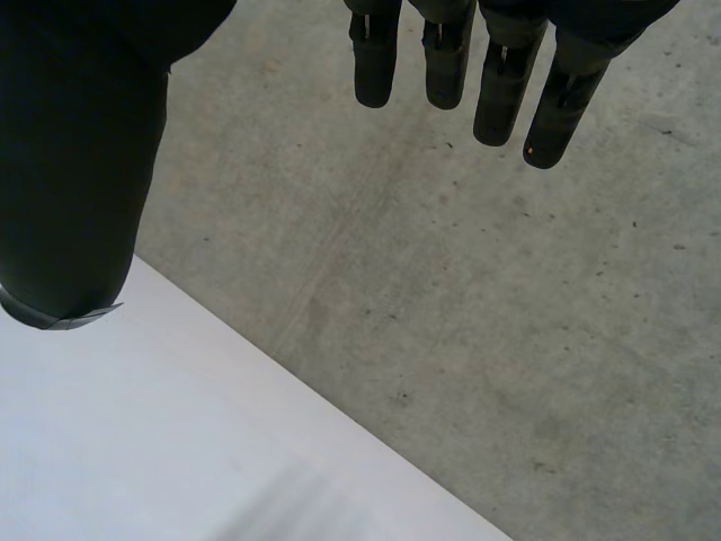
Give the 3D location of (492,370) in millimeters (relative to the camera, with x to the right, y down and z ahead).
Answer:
(191, 145, 622)

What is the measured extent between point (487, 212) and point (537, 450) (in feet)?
1.10

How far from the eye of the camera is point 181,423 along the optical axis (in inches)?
17.83

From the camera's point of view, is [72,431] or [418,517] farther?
[418,517]

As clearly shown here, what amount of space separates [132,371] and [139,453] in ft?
0.41

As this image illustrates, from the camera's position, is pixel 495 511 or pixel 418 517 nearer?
pixel 418 517

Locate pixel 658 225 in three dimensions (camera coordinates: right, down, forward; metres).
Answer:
(0.386, -0.052, 0.562)

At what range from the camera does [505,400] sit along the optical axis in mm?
616

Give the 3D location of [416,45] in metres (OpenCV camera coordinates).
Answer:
(0.089, -0.330, 0.660)

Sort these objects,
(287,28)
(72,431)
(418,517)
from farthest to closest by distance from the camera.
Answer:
(287,28)
(418,517)
(72,431)

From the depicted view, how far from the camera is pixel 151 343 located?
56.2cm

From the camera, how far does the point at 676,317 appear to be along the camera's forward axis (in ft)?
1.82

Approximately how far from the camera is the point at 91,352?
0.48 metres

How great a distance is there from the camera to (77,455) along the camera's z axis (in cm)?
34.9

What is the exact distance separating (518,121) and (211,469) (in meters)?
0.57

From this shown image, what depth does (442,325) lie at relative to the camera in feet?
2.11

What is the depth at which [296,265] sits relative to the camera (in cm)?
71.5

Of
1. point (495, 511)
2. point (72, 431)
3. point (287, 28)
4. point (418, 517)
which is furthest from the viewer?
point (287, 28)

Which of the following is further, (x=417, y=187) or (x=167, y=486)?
(x=417, y=187)

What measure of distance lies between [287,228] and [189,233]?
7.48 inches

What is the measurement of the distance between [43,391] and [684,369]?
70.8 centimetres

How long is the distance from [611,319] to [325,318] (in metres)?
0.40

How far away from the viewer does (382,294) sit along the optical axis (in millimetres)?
672
